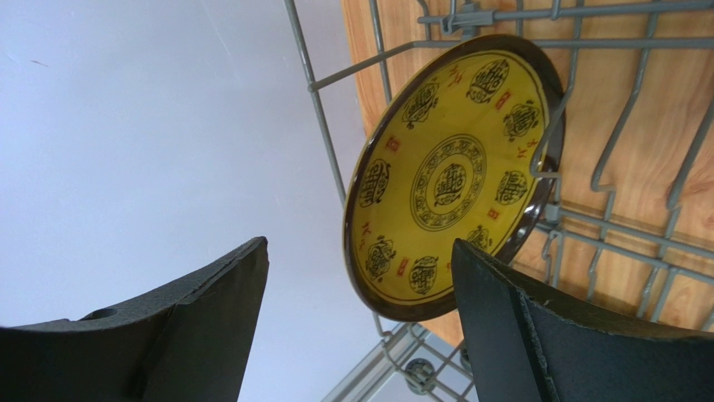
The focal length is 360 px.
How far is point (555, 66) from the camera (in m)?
0.191
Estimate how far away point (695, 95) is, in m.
0.157
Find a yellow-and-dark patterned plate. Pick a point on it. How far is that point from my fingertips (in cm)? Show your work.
Where the fingertips would meet: pixel (360, 250), depth ≈ 14.9 cm
Yellow-and-dark patterned plate: pixel (452, 175), depth ≈ 19.1 cm
Ahead = object depth − fingertip depth = 19.1 − 14.9 = 4.2 cm
Right of the fingertips ≈ 4.9 cm
Down from the fingertips ≈ -3.4 cm
Total distance = √(ahead² + right² + down²) = √(4.2² + 4.9² + (-3.4)²) = 7.3 cm
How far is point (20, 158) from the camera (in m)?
0.187
